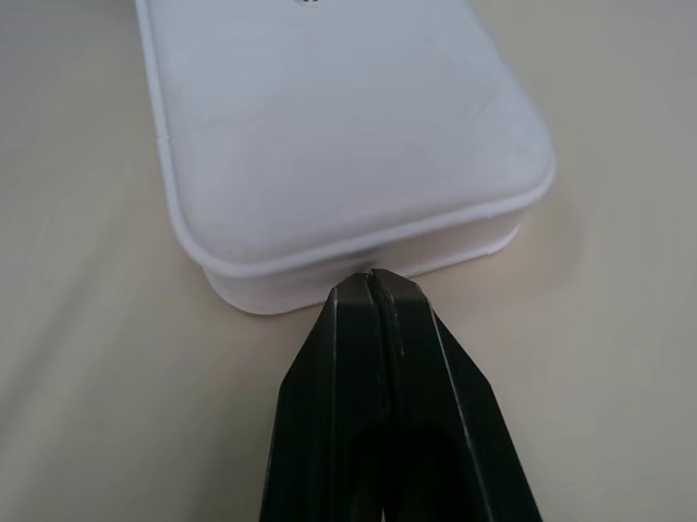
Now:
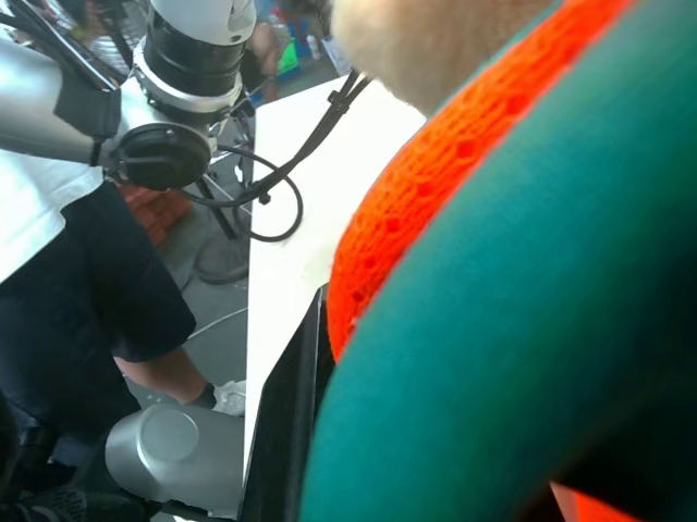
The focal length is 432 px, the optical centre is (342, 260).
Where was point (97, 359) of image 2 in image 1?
out of view
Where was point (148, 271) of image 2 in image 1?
out of view
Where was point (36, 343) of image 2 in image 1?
out of view
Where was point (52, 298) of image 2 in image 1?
out of view
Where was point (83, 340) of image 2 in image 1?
out of view
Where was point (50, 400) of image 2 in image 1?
out of view
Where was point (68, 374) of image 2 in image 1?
out of view
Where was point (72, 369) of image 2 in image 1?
out of view
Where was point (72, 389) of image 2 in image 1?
out of view
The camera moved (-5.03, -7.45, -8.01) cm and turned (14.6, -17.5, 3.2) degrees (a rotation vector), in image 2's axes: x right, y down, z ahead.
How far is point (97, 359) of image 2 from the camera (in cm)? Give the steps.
Same point in image 1: out of view, so can't triangulate
Depth ≈ 62.2 cm
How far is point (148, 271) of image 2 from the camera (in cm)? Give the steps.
Same point in image 1: out of view, so can't triangulate
Depth ≈ 75.0 cm
